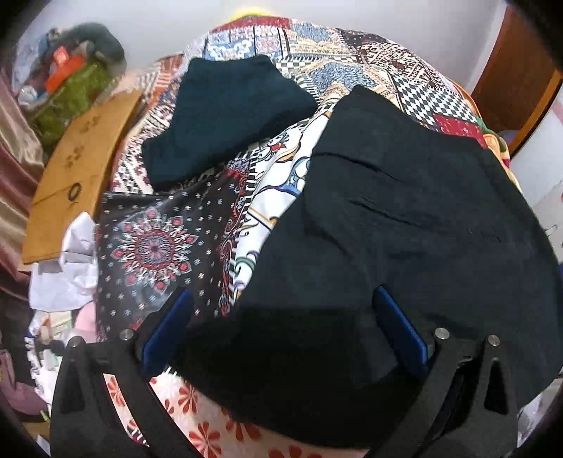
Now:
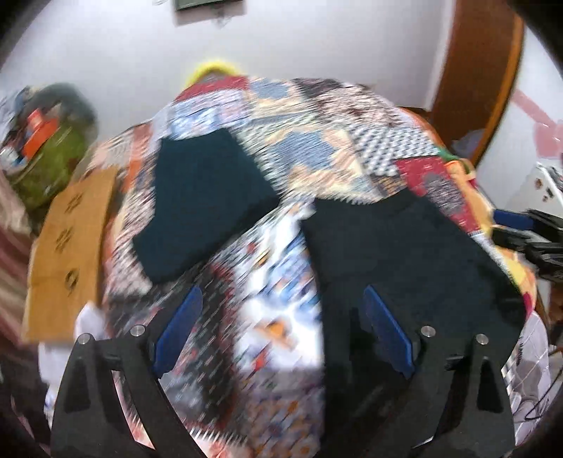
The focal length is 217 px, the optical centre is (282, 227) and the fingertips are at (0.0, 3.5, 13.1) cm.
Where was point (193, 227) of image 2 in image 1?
[212, 132]
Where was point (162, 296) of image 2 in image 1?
[163, 199]
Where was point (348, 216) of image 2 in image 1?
[390, 117]
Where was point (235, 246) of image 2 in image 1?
[257, 150]
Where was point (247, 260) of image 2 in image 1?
[268, 159]
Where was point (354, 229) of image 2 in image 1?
[393, 134]
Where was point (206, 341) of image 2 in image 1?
[201, 254]
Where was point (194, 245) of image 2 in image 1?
[209, 149]
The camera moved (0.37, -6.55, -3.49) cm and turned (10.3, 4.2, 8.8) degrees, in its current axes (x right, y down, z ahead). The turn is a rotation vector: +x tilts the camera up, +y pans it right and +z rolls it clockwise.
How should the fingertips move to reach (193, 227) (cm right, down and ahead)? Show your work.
Same point in image 1: (212, 132)
Lens distortion: too large to triangulate
Depth by eye: about 31.3 cm
Right of the camera: about -13.7 cm
Down from the camera: about 0.0 cm
Offset = (right, down, depth) - fingertips = (-13.7, 0.0, 31.3) - (0.0, 3.5, 13.1) = (-13.7, -3.5, 18.2) cm
If I closed now, would that point be between the fingertips? no
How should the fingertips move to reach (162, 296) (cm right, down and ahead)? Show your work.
Same point in image 1: (163, 199)
Lens distortion: too large to triangulate
Depth by eye: about 27.5 cm
Right of the camera: about -17.8 cm
Down from the camera: about 10.2 cm
Offset = (right, down, depth) - fingertips = (-17.8, 10.2, 27.5) - (0.0, 3.5, 13.1) = (-17.8, 6.7, 14.4) cm
If I closed now, would that point be between the fingertips? no
